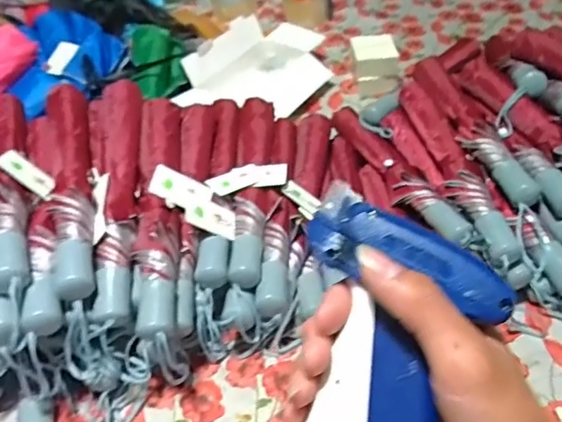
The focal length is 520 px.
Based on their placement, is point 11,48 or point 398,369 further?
point 11,48

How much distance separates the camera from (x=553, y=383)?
56.1cm

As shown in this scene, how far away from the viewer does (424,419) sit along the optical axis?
0.773 feet

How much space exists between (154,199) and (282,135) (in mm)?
250

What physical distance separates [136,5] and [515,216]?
0.981 meters

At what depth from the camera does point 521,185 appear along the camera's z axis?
2.054ft

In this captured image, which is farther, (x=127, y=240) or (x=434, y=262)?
(x=127, y=240)

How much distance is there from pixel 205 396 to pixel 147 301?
0.142m

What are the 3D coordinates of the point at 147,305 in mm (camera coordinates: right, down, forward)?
(-138, 97, 551)

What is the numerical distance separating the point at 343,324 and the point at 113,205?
415 mm

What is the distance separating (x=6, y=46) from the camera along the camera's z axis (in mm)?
979

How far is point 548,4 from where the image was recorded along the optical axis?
1108mm

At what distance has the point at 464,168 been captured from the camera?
0.670 m

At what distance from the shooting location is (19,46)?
0.985 metres

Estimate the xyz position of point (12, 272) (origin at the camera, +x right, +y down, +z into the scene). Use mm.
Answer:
(-263, 61, 531)

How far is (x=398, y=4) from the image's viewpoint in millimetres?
1179

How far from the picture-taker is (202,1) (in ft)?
4.229

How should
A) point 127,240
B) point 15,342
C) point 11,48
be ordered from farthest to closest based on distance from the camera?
point 11,48 → point 127,240 → point 15,342

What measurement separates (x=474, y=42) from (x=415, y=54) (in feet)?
0.373

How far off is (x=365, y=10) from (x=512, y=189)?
2.314 feet

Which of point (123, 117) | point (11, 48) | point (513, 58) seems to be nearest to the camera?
point (123, 117)

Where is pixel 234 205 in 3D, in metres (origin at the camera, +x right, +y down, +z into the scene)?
(-0.058, -0.007, 0.659)

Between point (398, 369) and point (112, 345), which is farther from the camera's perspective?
point (112, 345)
